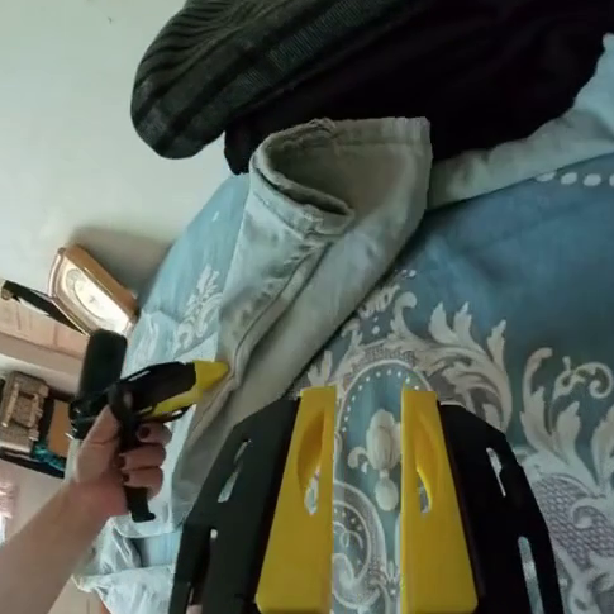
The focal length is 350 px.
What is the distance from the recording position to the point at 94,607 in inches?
79.03

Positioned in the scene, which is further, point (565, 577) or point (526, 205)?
point (526, 205)

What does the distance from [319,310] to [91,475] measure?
0.229m

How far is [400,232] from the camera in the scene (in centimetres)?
22.8

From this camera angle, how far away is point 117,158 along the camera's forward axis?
0.729 m

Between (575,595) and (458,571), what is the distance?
0.319 feet

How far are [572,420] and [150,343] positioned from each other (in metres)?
0.822

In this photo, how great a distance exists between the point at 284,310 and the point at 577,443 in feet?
0.663

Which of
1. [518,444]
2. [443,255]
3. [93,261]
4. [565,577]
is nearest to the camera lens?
[565,577]

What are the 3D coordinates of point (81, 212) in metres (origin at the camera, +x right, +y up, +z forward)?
(-0.593, 0.277, 0.861)

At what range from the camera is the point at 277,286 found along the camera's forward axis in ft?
0.817

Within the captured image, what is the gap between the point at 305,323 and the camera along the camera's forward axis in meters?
0.255

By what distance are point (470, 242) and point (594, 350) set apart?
103 millimetres

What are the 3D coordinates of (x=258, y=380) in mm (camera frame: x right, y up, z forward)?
(-38, -54, 268)

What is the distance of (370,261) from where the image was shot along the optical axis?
9.28 inches

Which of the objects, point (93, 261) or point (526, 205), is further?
point (93, 261)

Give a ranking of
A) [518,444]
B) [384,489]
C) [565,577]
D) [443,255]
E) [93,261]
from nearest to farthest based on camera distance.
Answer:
[565,577] → [518,444] → [384,489] → [443,255] → [93,261]

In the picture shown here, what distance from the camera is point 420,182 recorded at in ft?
0.711

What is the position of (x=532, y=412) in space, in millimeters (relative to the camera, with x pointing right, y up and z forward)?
(99, -42, 130)

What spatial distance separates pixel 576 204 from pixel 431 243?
3.78 inches

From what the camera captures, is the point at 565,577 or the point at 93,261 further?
the point at 93,261

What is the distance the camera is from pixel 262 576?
0.055 meters

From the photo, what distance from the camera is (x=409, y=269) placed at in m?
0.235
